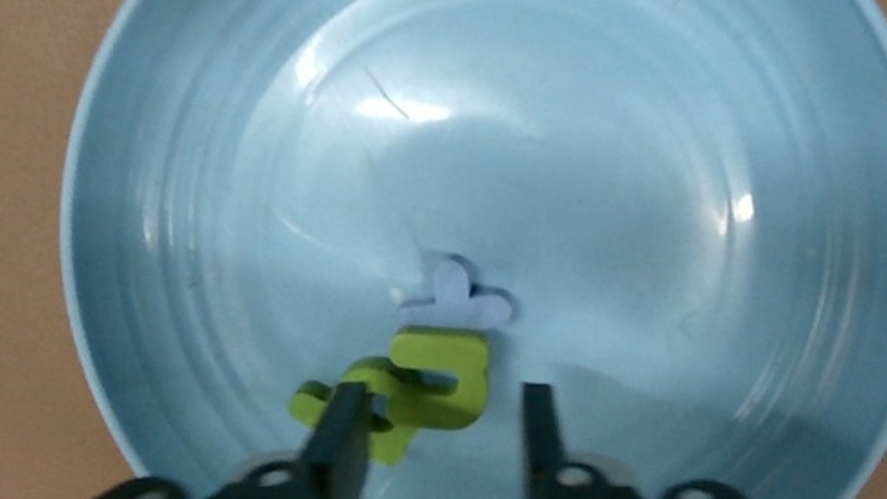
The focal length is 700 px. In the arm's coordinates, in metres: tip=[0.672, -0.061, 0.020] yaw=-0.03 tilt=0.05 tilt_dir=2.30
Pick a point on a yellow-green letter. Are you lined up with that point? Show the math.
Yellow-green letter: at (422, 393)
Spot straight below the gripper: (445, 430)
Error right in the picture: about -0.005 m
Error up in the picture: about 0.010 m
Picture right, in the arm's axes = (cos(yaw), sin(yaw)) = (cos(-0.03), sin(-0.03)) = (1.000, -0.030)
Picture up, in the arm's axes = (-sin(yaw), cos(yaw)) = (0.030, 1.000)
Move = error right * picture right + error up * picture up = -0.005 * (1.000, -0.030) + 0.010 * (0.030, 1.000) = (-0.005, 0.010) m
New position = tip + move = (0.672, -0.061) + (-0.005, 0.010) = (0.667, -0.051) m
Length of the move = sqrt((-0.005)^2 + 0.010^2) = 0.011 m
Lined up (within 0.02 m)? 0.011 < 0.02, so yes
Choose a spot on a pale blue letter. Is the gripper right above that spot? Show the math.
Pale blue letter: at (458, 291)
Spot straight below the gripper: (445, 430)
Error right in the picture: about 0.003 m
Error up in the picture: about 0.034 m
Picture right, in the arm's axes = (cos(yaw), sin(yaw)) = (cos(-0.03), sin(-0.03)) = (1.000, -0.030)
Picture up, in the arm's axes = (-sin(yaw), cos(yaw)) = (0.030, 1.000)
Move = error right * picture right + error up * picture up = 0.003 * (1.000, -0.030) + 0.034 * (0.030, 1.000) = (0.004, 0.034) m
New position = tip + move = (0.672, -0.061) + (0.004, 0.034) = (0.676, -0.027) m
Length of the move = sqrt(0.004^2 + 0.034^2) = 0.034 m
Lined up (within 0.02 m)? 0.034 >= 0.02, so no
